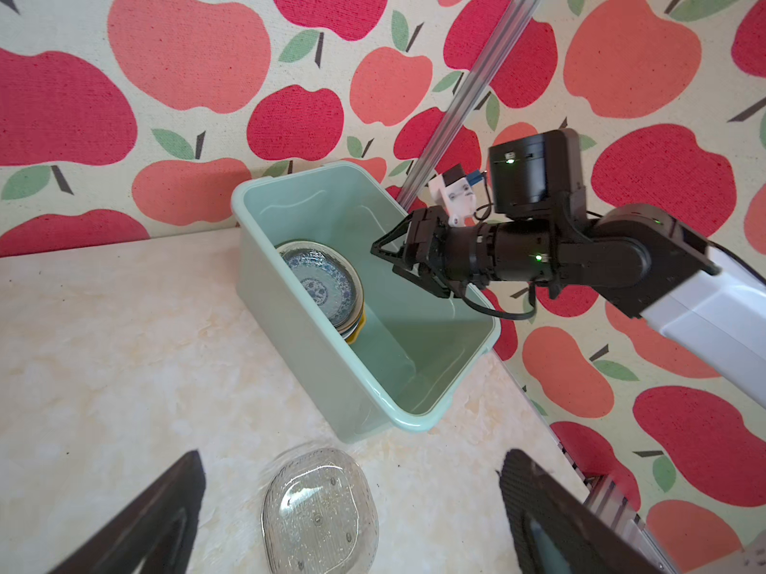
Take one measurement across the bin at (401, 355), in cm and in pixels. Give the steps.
Actual size ≈ 35.8 cm
Opposite edges: (248, 181), (446, 410)
Size in pixels = sqrt((446 - 248)^2 + (410 - 181)^2) = 303 px
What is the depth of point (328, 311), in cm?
53.9
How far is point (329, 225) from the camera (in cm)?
62.2
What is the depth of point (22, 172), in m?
0.40
